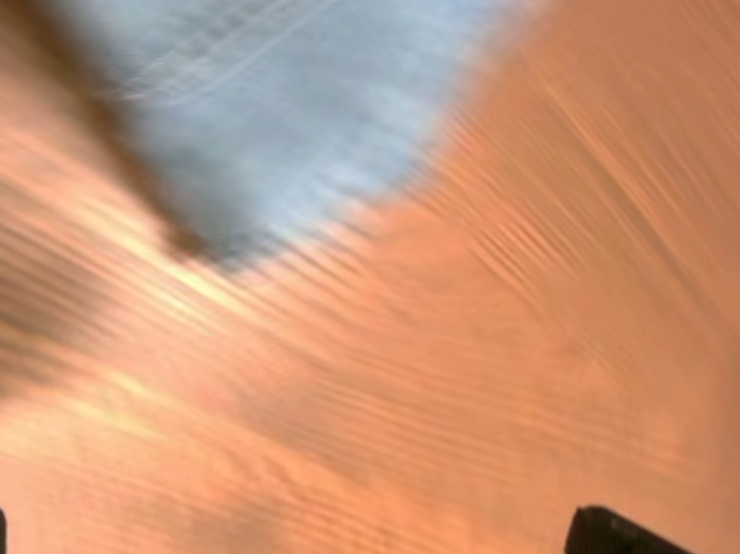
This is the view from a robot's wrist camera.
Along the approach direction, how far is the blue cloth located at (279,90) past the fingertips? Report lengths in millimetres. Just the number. 157
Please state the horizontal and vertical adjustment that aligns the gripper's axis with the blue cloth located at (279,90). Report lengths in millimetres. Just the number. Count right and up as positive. [-3, 52]
